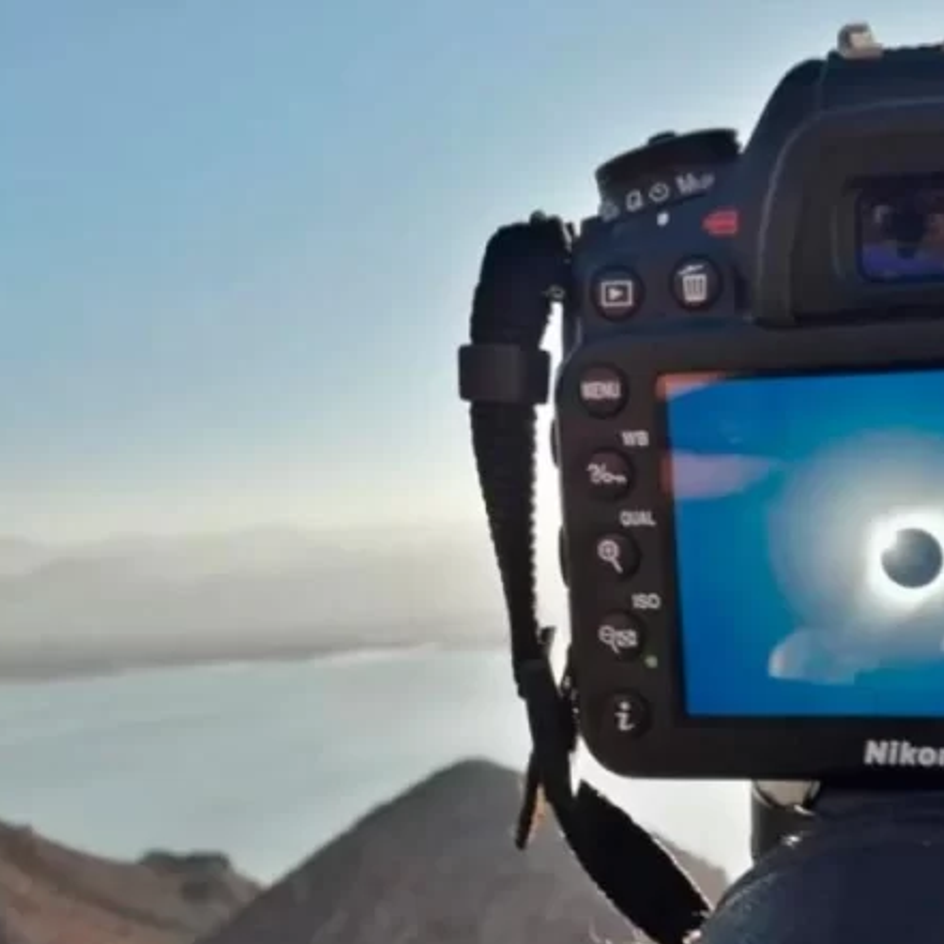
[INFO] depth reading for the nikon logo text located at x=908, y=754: 37 centimeters
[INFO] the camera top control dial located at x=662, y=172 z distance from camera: 39 centimeters
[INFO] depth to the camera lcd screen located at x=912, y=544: 37 centimeters
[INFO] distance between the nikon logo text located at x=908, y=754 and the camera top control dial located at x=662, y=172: 9 centimeters
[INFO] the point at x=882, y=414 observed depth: 37 centimeters
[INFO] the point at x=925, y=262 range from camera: 38 centimeters
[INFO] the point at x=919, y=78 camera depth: 38 centimeters
